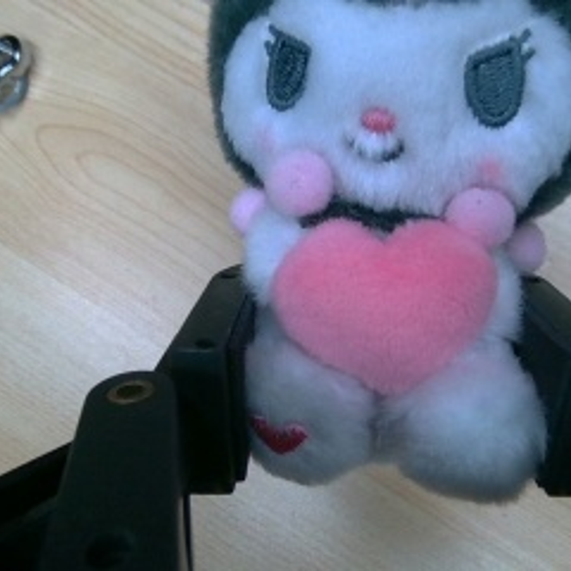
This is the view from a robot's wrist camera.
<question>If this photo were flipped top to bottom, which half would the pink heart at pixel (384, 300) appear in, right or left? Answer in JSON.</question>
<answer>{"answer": "right"}</answer>
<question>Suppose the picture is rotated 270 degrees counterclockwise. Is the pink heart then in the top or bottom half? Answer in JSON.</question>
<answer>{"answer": "bottom"}</answer>
